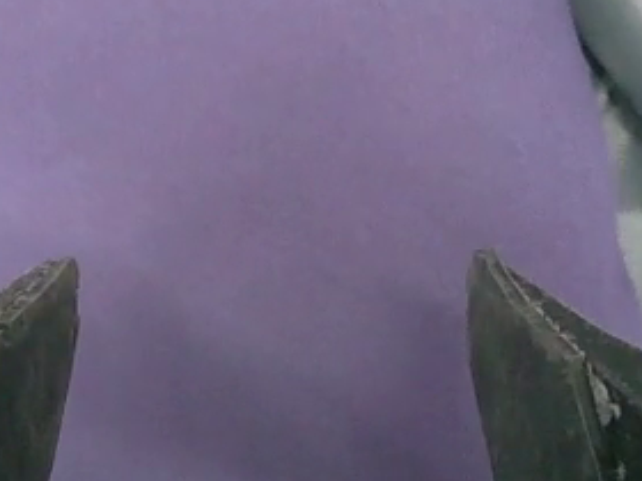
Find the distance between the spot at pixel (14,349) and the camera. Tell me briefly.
11.5 cm, roughly.
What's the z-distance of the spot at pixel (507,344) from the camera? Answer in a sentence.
It's about 12.7 cm away.
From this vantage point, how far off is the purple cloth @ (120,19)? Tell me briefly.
Approximately 18.9 cm.
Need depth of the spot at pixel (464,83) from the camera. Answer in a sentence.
I'd say 18.5 cm.
